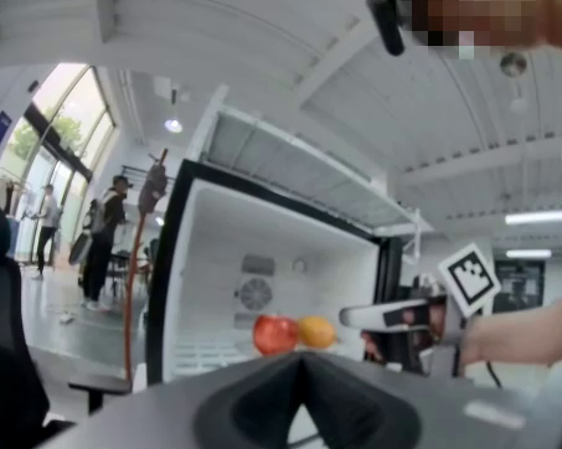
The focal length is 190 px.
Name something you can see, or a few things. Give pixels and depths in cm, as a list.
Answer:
- apple [276,333]: 25.2 cm

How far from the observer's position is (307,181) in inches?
55.25

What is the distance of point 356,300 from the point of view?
0.37 meters

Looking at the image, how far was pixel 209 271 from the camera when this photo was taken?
0.40 meters

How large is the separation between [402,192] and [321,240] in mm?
2938

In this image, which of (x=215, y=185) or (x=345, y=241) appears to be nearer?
(x=215, y=185)

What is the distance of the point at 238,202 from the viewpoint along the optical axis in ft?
0.85

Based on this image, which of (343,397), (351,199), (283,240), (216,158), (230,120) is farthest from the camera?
(351,199)

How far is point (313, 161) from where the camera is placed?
3.730ft

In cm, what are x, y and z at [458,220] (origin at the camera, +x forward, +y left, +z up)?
(297.1, -366.2, 25.3)

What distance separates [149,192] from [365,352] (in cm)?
112.3

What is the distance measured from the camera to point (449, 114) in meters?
1.38

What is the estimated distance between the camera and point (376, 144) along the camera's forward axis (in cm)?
216.3

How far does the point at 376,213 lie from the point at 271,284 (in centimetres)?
154.1

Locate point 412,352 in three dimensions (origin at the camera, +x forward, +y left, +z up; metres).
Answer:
(0.157, -0.157, -0.148)

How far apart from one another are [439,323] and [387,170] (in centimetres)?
259.8

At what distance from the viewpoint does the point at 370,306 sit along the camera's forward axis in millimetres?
171

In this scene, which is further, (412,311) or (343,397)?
(412,311)
